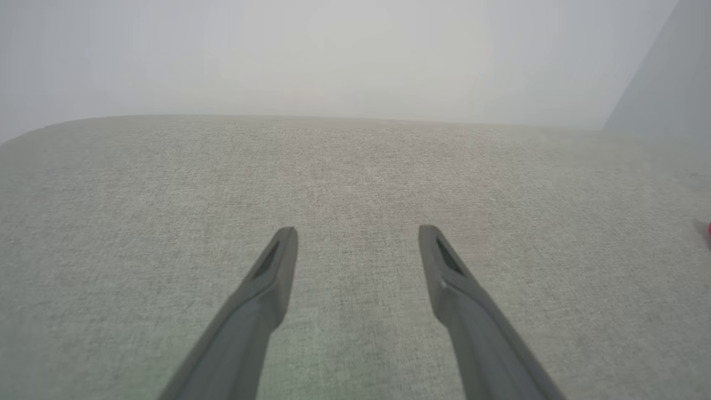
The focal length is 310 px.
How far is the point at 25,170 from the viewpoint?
0.816 ft

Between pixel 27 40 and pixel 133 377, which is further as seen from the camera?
pixel 27 40

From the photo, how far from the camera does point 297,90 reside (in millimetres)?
530

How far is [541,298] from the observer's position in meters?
0.172

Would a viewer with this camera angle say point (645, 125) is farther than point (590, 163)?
Yes

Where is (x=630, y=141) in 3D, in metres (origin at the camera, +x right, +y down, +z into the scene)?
(0.348, -0.074, 0.366)

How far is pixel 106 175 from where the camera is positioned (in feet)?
0.789

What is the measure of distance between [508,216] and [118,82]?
0.600 meters

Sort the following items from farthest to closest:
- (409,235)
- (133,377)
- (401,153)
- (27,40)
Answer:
(27,40), (401,153), (409,235), (133,377)

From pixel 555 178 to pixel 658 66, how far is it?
0.577 m

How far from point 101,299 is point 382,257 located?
0.151 m

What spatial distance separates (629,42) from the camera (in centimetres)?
54.4

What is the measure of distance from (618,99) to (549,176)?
57.3 centimetres

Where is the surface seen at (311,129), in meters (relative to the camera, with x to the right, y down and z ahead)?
(-0.047, -0.077, 0.330)

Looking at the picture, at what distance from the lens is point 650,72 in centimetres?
57.0

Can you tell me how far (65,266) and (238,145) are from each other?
0.505ft

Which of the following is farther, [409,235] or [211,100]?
[211,100]

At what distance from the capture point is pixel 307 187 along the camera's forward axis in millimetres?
235

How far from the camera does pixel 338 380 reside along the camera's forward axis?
0.138 metres

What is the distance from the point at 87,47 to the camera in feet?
1.462

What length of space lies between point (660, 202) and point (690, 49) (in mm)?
547

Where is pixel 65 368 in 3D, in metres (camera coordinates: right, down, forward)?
(-0.128, 0.075, 0.134)

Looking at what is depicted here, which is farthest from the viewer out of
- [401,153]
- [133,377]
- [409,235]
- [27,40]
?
[27,40]
